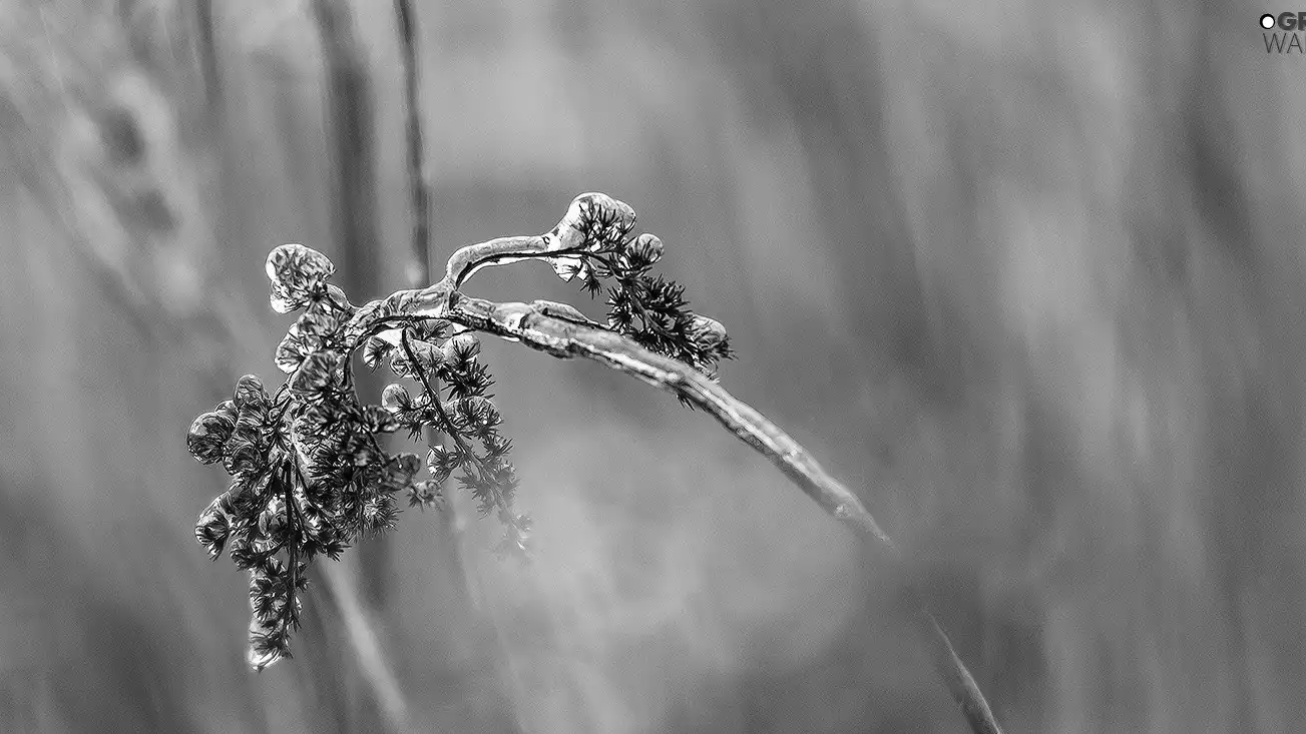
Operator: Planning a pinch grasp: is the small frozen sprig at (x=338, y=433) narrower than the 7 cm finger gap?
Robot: yes
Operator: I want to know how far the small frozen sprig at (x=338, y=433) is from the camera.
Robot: In this image, the depth of the small frozen sprig at (x=338, y=433) is roughly 17.1 cm.
